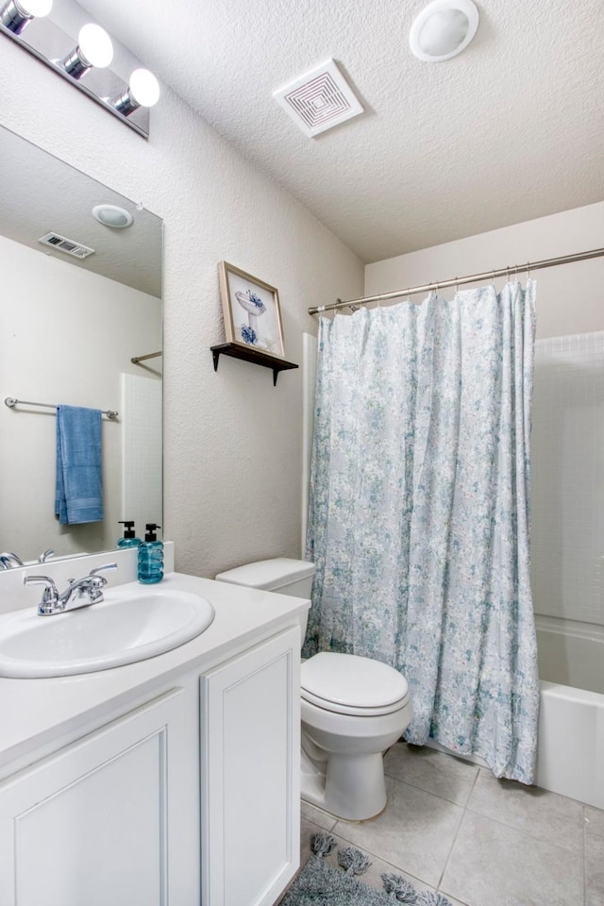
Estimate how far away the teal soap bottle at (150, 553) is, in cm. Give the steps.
Edges: (150, 523), (150, 584)
Physical span: about 18.2 cm
Span in pixels = 584 - 523 = 61 px
Focal length: about 440 px
Depth = focal length * physical span / span in pixels = 440 * 18.2 / 61 = 131.3 cm
